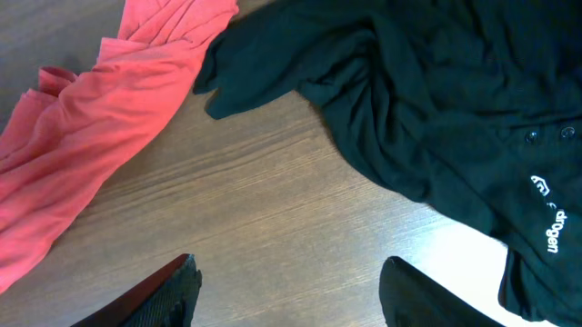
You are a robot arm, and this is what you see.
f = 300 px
the cloth at 84,123 distance from fingertips:
0.355 metres
